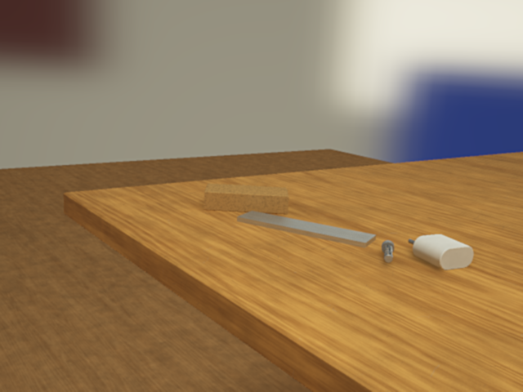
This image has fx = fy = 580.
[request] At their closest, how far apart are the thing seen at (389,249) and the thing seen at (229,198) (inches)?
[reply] 6 inches
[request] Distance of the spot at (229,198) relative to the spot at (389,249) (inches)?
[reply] 9 inches
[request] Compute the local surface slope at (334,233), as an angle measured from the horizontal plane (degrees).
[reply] 2°
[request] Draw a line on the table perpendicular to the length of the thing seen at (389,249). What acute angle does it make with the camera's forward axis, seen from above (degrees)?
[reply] 79°
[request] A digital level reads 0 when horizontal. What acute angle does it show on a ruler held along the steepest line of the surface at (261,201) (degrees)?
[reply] 90°
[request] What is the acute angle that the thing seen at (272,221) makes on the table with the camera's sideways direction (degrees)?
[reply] 29°
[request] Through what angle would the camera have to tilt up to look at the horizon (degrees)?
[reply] 13°
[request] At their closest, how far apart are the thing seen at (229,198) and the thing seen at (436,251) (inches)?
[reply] 7 inches
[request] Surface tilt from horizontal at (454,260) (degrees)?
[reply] 90°
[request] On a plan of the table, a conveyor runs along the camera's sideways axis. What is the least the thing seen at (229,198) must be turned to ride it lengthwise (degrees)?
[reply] 1°
